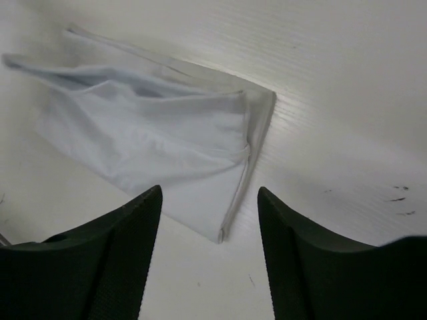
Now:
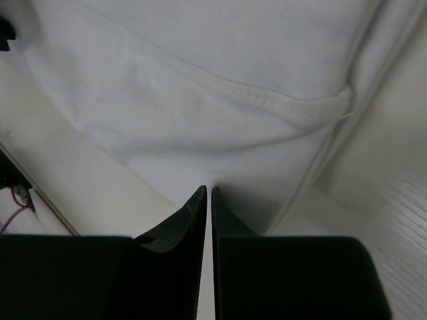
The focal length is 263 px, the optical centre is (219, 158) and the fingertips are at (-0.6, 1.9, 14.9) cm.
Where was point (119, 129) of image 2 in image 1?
[143, 173]
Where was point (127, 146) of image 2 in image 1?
[147, 182]
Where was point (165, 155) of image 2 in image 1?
[172, 183]
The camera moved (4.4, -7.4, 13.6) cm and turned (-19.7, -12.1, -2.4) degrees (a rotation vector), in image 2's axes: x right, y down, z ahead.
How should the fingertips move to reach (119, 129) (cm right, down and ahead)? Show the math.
In image 1: (143, 173)
Lens distortion: small
With the camera's turn undone = (143, 173) rotated by (19.7, 12.1, 2.4) degrees = (200, 79)
Parallax in x = 200 - 119 = 81 px
Pixels from centre = 200 - 219 = -19 px
Depth = (focal length * move right - pixels from centre * move ahead) / parallax = (263 * 4.4 - (-19) * 13.6) / 81 = (1157.2 - (-258.4)) / 81 = 1415.6 / 81 = 17.5 cm
Right of the camera = (x - centre x) * depth / focal length = (119 - 219) * 17.5 / 263 = -6.7 cm
Down from the camera = (y - centre y) * depth / focal length = (129 - 158) * 17.5 / 263 = -1.9 cm
Offset = (right, down, depth) - fingertips = (-6.7, -1.9, 17.5) - (-0.6, 1.9, 14.9) = (-6.1, -3.8, 2.6) cm
Between the fingers? no
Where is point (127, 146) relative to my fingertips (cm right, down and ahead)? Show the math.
In image 1: (147, 182)
Lens distortion: small
With the camera's turn undone = (147, 182) rotated by (19.7, 12.1, 2.4) degrees = (204, 89)
Parallax in x = 204 - 127 = 77 px
Pixels from centre = 204 - 219 = -15 px
Depth = (focal length * move right - pixels from centre * move ahead) / parallax = (263 * 4.4 - (-15) * 13.6) / 77 = (1157.2 - (-204)) / 77 = 1361.2 / 77 = 17.7 cm
Right of the camera = (x - centre x) * depth / focal length = (127 - 219) * 17.7 / 263 = -6.2 cm
Down from the camera = (y - centre y) * depth / focal length = (146 - 158) * 17.7 / 263 = -0.8 cm
Offset = (right, down, depth) - fingertips = (-6.2, -0.8, 17.7) - (-0.6, 1.9, 14.9) = (-5.6, -2.7, 2.8) cm
Between the fingers? no
